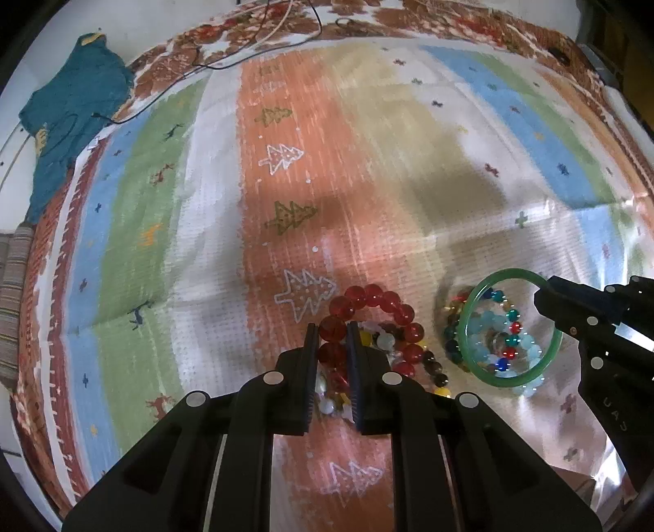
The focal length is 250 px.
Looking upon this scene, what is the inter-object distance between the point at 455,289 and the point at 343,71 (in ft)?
1.00

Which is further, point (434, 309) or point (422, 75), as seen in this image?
point (422, 75)

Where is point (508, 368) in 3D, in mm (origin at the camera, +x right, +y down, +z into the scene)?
(120, 66, 129)

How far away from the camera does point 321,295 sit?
16.9 cm

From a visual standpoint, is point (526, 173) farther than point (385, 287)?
Yes

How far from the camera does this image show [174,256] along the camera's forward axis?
184 mm

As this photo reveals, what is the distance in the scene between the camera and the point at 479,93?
0.24m

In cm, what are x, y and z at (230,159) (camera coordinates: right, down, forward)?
(-9.9, -10.8, 21.7)

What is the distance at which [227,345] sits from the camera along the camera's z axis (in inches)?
6.17

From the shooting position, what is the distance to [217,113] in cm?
24.7

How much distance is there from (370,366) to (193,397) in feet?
0.20

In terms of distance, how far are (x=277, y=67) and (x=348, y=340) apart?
1.249ft

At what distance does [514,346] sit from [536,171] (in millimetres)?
195

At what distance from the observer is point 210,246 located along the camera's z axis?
0.605 feet

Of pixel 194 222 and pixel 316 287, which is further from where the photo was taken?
pixel 194 222

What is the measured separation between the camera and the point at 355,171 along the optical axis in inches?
7.91

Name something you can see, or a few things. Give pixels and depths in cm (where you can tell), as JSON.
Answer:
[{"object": "red bead bracelet", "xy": [370, 323]}, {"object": "striped cloth", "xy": [368, 143], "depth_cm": 21.1}, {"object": "teal garment", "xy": [70, 115]}]

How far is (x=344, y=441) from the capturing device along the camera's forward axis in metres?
0.13
